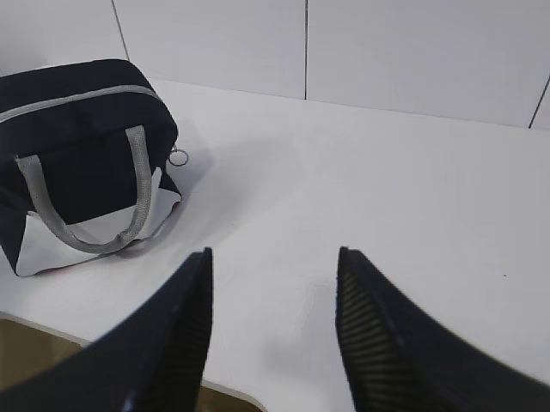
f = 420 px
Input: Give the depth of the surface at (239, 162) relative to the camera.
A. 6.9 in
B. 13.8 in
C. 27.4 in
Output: C
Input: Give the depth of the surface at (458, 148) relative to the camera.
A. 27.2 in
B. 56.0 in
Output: A
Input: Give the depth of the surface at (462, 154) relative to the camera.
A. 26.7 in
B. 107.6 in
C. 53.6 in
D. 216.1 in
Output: A
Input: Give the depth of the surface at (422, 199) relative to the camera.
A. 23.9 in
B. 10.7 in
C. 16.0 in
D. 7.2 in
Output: A
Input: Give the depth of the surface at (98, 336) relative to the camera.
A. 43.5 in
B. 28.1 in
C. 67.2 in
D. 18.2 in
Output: D
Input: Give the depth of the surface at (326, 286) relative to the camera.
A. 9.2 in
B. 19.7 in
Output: B
